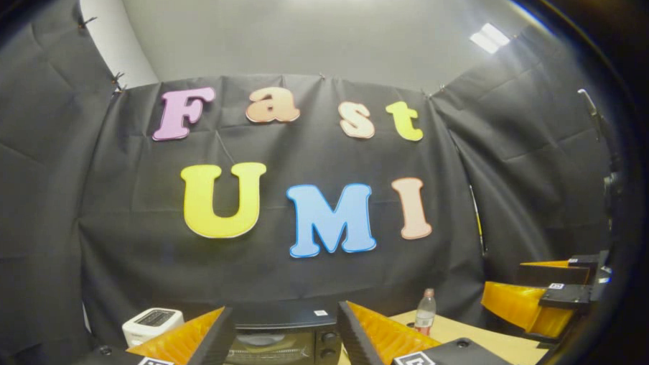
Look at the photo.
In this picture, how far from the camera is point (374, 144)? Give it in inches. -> 44.3 inches
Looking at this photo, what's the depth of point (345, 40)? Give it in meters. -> 1.935 meters
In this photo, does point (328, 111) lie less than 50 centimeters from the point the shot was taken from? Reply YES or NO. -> NO
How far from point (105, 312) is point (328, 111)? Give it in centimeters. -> 154.9 centimeters
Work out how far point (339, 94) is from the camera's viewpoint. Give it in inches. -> 47.7 inches
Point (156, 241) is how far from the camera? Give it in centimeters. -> 68.6 centimeters
